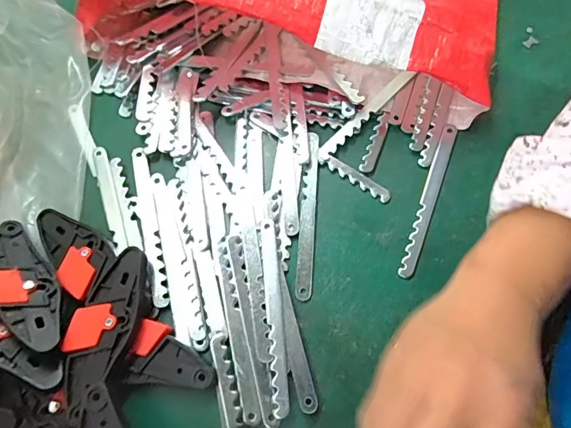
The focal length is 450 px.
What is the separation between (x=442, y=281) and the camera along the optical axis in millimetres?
351

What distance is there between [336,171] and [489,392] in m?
0.23

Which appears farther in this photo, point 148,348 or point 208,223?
point 208,223

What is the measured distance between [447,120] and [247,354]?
0.887 ft

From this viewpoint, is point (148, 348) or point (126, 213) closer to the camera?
point (148, 348)

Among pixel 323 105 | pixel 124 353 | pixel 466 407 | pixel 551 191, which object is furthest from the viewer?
pixel 323 105

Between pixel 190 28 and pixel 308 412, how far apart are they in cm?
36.5

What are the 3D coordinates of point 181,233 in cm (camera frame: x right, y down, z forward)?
(-8.7, 1.6, 38.0)

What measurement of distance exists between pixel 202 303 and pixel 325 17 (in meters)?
0.25

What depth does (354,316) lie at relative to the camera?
349 mm

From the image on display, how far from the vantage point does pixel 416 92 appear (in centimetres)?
41.5

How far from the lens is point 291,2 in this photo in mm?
359

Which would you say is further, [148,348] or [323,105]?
[323,105]

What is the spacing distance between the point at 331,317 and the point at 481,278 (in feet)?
0.42

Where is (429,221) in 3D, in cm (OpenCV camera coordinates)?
(12.1, 0.7, 37.0)

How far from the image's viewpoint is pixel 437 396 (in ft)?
0.67

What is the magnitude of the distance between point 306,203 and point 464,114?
0.17 metres

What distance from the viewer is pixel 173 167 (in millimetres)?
406

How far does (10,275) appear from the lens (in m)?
0.35

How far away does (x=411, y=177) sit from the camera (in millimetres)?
388

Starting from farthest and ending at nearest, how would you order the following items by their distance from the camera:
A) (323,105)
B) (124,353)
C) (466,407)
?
(323,105) → (124,353) → (466,407)

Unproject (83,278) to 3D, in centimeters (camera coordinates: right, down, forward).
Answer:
(-15.9, 5.1, 36.2)

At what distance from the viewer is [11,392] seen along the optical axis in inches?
12.80
